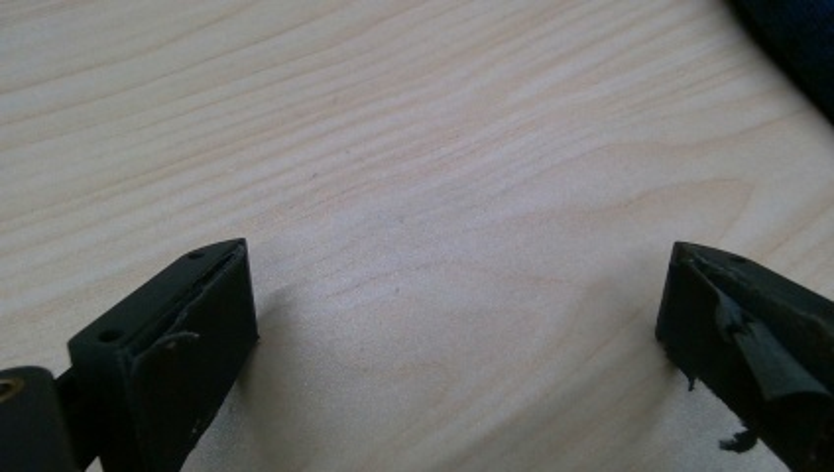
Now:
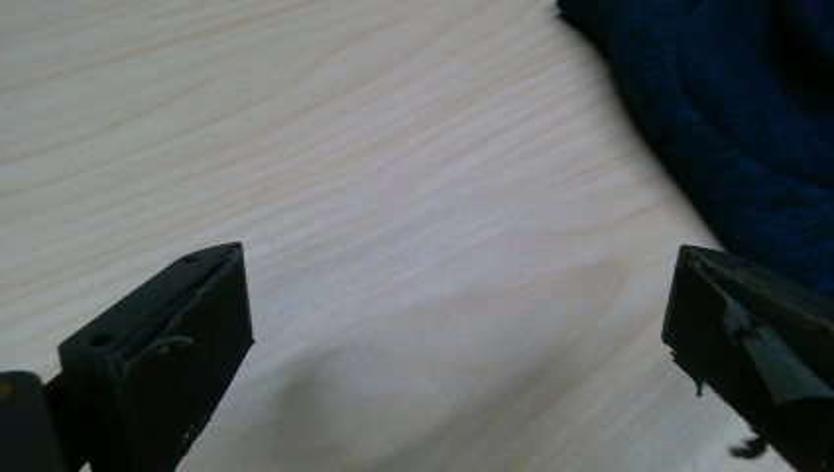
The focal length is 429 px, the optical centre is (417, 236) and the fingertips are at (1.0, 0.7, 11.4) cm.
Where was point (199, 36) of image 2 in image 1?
out of view
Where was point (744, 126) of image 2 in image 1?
out of view
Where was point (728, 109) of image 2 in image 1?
out of view
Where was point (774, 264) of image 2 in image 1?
out of view
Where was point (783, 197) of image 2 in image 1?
out of view
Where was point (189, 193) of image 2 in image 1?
[256, 104]
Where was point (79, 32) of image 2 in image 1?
out of view
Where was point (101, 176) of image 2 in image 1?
[163, 87]
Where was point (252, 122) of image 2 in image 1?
[320, 34]
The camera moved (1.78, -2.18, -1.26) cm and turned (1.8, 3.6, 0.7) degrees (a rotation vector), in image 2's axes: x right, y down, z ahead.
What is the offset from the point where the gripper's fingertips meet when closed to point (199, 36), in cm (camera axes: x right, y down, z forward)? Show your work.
In image 1: out of view, so can't triangulate
Depth by eye ≈ 17.8 cm
Right of the camera = (x - centre x) × depth / focal length = (199 - 417) × 17.8 / 429 = -9.0 cm
Down from the camera = (y - centre y) × depth / focal length = (36 - 236) × 17.8 / 429 = -8.3 cm
Offset = (right, down, depth) - fingertips = (-9.0, -8.3, 17.8) - (1.0, 0.7, 11.4) = (-10.0, -9.0, 6.4) cm
Would closing now pinch that exact spot? no
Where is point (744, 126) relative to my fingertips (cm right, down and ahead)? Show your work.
In image 1: out of view, so can't triangulate
Depth by eye ≈ 13.8 cm
Right of the camera ≈ 10.7 cm
Down from the camera ≈ -3.6 cm
Offset = (right, down, depth) - fingertips = (10.7, -3.6, 13.8) - (1.0, 0.7, 11.4) = (9.7, -4.3, 2.4) cm
Would closing now pinch that exact spot? no
